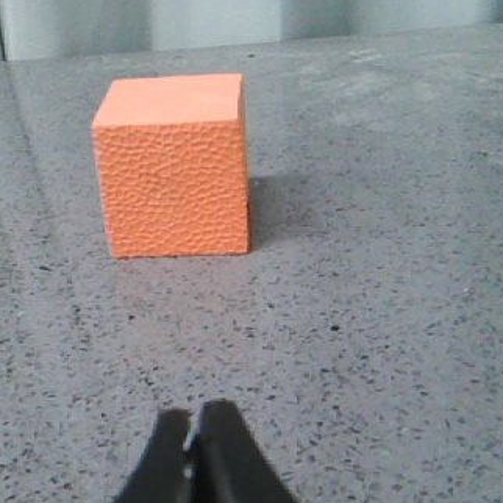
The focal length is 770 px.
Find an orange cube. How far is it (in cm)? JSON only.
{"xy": [166, 131], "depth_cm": 29.8}
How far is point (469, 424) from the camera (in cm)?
22.4
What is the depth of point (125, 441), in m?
0.229
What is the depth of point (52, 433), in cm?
23.4
